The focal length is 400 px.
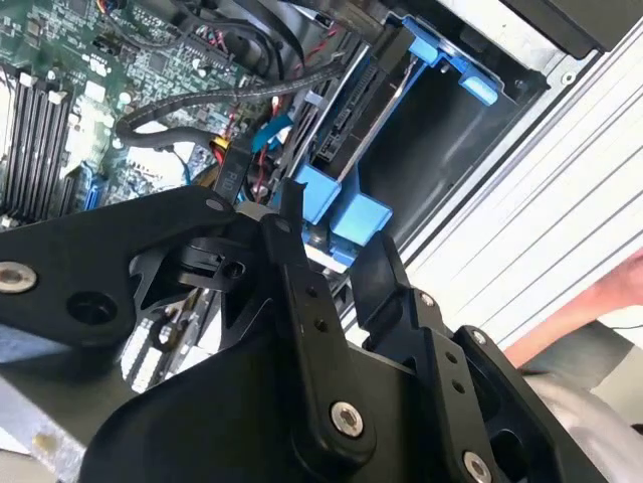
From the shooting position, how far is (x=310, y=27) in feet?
0.94

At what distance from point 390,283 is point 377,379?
0.05 m

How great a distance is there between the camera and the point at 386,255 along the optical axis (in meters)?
0.14

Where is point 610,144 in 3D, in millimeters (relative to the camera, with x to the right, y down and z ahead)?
(243, -80, 329)

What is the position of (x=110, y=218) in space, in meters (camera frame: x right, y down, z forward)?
(-0.045, -0.004, 0.085)

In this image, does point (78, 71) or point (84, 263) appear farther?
point (78, 71)

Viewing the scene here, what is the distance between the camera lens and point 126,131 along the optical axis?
0.509 ft

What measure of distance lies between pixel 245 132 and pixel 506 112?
20.3cm

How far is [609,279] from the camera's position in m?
0.42

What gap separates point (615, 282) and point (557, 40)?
382 mm

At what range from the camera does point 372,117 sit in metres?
0.18

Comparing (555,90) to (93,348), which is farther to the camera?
(555,90)

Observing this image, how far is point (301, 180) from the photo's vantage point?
19.4 cm

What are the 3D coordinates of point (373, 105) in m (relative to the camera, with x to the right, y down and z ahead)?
(0.024, -0.060, 0.178)

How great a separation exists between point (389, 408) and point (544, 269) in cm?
39.5

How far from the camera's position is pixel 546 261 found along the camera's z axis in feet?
1.32

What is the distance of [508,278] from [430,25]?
329 mm

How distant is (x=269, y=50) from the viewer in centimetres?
28.8

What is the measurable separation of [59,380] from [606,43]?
187mm

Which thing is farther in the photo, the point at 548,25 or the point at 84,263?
the point at 548,25

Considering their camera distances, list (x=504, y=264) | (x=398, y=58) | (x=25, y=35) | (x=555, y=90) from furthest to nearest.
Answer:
(x=504, y=264) → (x=25, y=35) → (x=555, y=90) → (x=398, y=58)

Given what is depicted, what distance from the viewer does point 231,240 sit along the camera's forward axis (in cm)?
10.8

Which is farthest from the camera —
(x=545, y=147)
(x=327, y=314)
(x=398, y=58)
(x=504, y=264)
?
(x=504, y=264)
